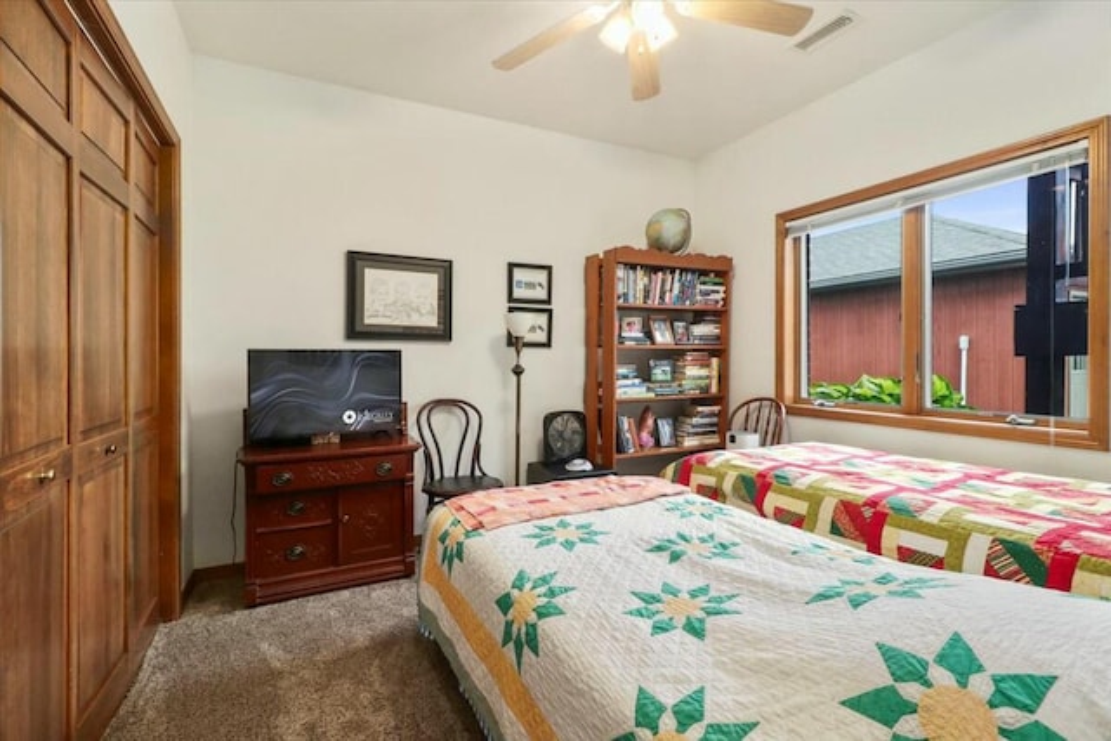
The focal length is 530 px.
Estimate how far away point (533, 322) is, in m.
3.55
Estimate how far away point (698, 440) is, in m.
3.75
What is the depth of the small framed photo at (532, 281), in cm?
352.3
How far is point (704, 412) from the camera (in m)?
3.81
